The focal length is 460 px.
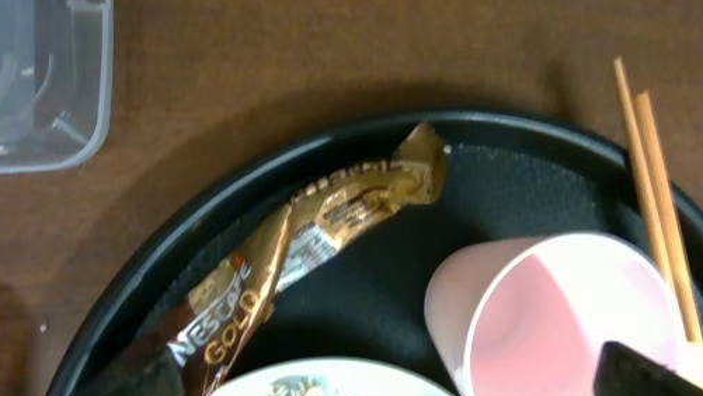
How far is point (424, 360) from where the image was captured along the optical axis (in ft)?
0.715

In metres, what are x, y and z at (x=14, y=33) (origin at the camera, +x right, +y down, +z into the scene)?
(-0.140, -0.069, 0.204)

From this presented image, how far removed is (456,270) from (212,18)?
0.158 metres

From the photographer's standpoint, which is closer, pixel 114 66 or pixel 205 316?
pixel 205 316

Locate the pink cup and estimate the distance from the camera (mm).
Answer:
(557, 333), 188 mm

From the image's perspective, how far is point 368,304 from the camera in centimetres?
21.6

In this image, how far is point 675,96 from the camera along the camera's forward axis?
240mm

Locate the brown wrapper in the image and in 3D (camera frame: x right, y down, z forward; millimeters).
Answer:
(309, 228), at (-18, 13, 198)

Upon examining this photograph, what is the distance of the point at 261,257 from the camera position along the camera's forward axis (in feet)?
0.609

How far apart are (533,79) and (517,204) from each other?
0.219 ft

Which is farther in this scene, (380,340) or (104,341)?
(380,340)

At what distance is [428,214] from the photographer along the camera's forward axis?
0.219 metres

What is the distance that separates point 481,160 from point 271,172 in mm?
101

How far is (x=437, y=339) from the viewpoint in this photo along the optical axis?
182 mm

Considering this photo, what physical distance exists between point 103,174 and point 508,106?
7.66 inches

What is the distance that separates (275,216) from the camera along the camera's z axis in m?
0.189

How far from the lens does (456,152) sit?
22.0 centimetres

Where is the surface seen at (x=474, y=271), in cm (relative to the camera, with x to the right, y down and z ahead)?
(4.3, 2.5, 15.3)
